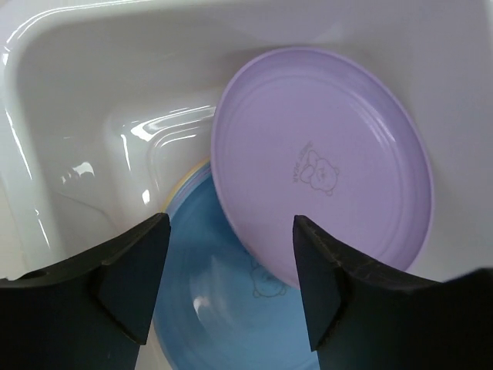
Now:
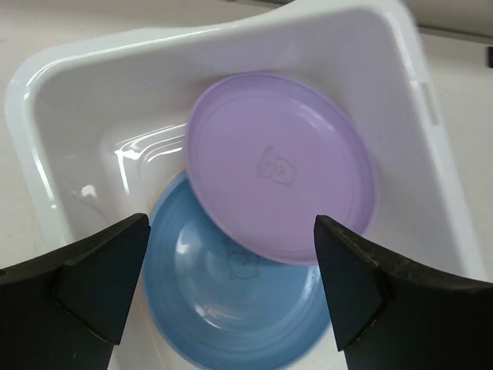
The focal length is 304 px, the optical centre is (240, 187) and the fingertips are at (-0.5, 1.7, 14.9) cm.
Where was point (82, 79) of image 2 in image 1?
[85, 39]
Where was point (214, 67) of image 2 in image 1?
[255, 36]
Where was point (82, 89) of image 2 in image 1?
[85, 53]
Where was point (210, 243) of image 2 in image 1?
[232, 253]
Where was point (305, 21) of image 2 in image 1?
out of view
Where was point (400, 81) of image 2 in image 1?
out of view
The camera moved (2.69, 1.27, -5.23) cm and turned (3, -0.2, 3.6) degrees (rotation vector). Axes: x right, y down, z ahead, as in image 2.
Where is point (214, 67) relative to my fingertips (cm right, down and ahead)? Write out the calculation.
Same point in image 1: (255, 36)
Lens distortion: small
Without the rotation = (255, 36) rotated by (-3, 0.2, -3.6) degrees = (247, 55)
Disparity in x = 247 - 214 = 33 px
Pixels from centre = 247 - 240 = 7 px
Depth = (focal length · move right - pixels from centre · move ahead) / disparity = (304 · 2.69 - 7 · (-5.23)) / 33 = (817.76 - (-36.61)) / 33 = 854.37 / 33 = 25.9 cm
Right of the camera = (x - centre x) · depth / focal length = (214 - 240) · 25.9 / 304 = -2.2 cm
Down from the camera = (y - centre y) · depth / focal length = (67 - 187) · 25.9 / 304 = -10.2 cm
From the fingertips = (right, down, depth) - fingertips = (-2.2, -10.2, 25.9) - (-0.5, 1.7, 14.9) = (-1.7, -11.9, 11.0) cm
Would closing now pinch that exact spot? no
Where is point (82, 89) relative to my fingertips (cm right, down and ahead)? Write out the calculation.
Same point in image 1: (85, 53)
Lens distortion: small
Without the rotation = (85, 53) rotated by (-3, 0.2, -3.6) degrees = (82, 81)
Disparity in y = 81 - 89 = -8 px, too small to triangulate
Depth by eye ≈ 23.9 cm
Right of the camera ≈ -12.6 cm
Down from the camera ≈ -7.9 cm
From the fingertips = (right, down, depth) - fingertips = (-12.6, -7.9, 23.9) - (-0.5, 1.7, 14.9) = (-12.1, -9.6, 9.0) cm
Would closing now pinch that exact spot? no
